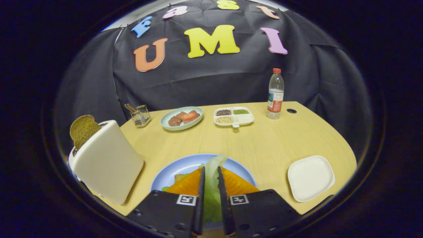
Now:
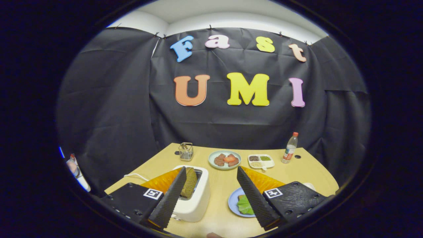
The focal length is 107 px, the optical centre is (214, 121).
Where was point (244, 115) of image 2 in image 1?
[210, 66]
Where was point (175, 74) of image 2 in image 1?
[135, 47]
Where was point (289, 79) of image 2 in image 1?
[261, 28]
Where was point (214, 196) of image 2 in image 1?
[150, 168]
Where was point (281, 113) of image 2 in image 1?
[258, 60]
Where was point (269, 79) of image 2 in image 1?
[235, 28]
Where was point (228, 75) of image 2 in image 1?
[185, 32]
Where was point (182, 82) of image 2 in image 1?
[141, 51]
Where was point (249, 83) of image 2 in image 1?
[210, 34]
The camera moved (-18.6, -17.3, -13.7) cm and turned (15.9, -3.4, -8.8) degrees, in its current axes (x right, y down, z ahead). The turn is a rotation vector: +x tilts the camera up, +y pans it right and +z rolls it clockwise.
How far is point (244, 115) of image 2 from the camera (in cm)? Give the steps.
In image 1: (210, 66)
Lens distortion: too large to triangulate
Depth by eye ≈ 84.3 cm
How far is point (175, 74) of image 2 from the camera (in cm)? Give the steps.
In image 1: (135, 47)
Lens distortion: too large to triangulate
Depth by eye ≈ 83.5 cm
